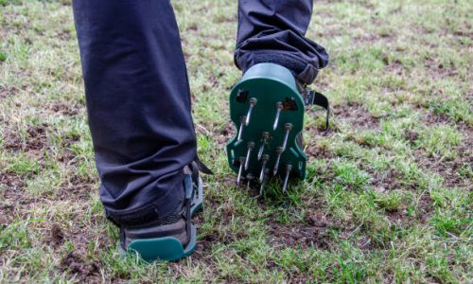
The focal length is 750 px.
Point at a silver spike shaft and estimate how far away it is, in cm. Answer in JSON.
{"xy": [277, 115], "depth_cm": 125.4}
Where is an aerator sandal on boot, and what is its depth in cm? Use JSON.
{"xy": [270, 125], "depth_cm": 128.3}
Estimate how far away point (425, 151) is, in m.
1.611
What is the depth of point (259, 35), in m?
1.379
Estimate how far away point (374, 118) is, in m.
1.798
